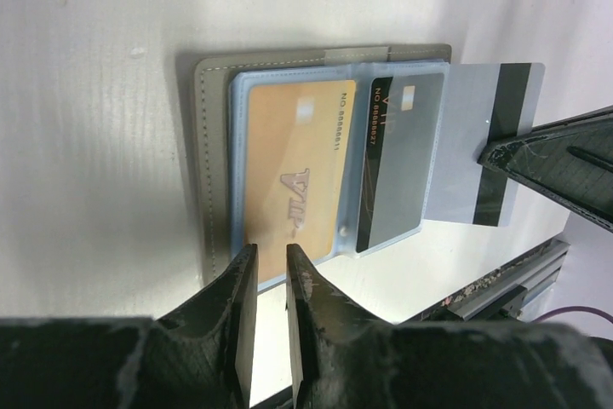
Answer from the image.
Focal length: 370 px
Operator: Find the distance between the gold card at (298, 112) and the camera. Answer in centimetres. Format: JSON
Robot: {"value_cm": 13.7}
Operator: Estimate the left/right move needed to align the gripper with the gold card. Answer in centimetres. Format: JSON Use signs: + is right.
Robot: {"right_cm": 1.1}
